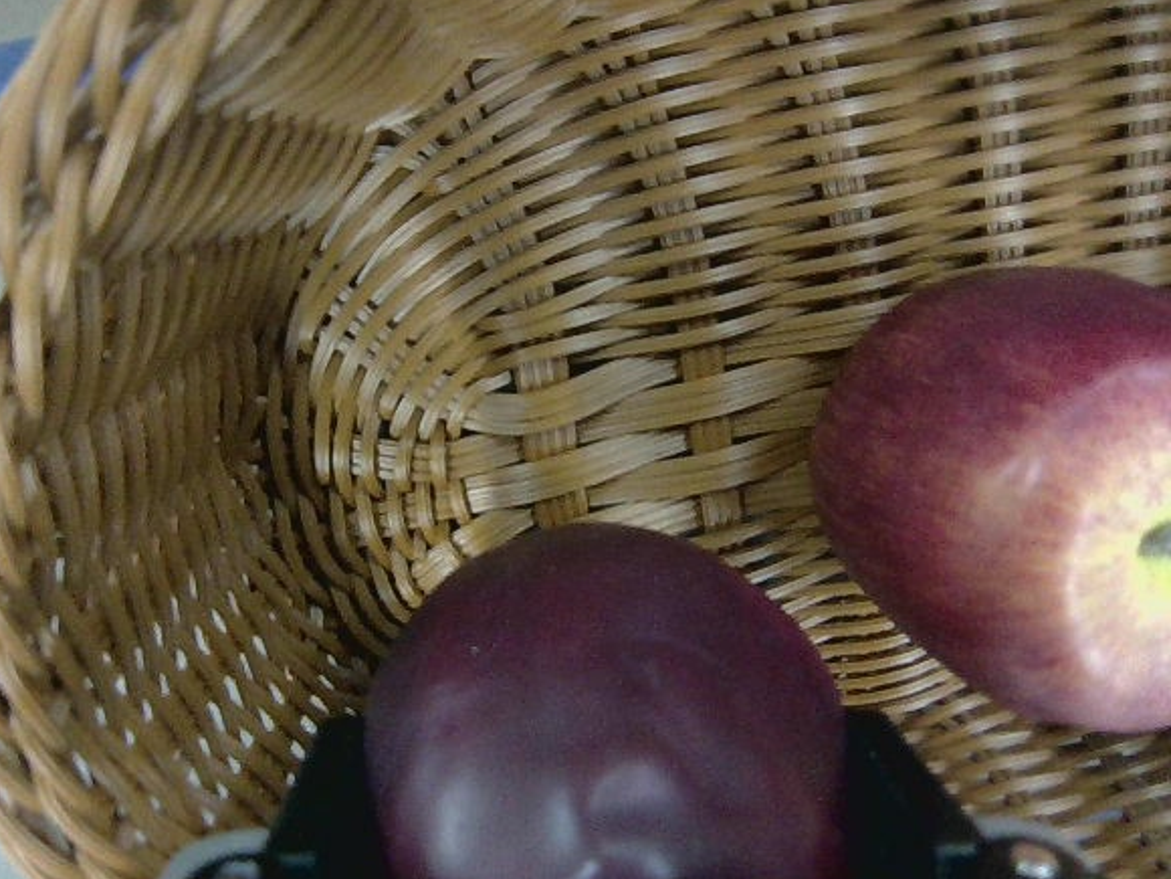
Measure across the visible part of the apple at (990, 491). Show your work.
Actual span: about 7.4 cm
Opposite edges: (990, 269), (990, 694)
Span in the image = 694 - 269 = 425 px
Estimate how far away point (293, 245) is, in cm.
17.3
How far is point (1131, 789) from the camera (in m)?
0.22
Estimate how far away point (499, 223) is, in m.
0.18
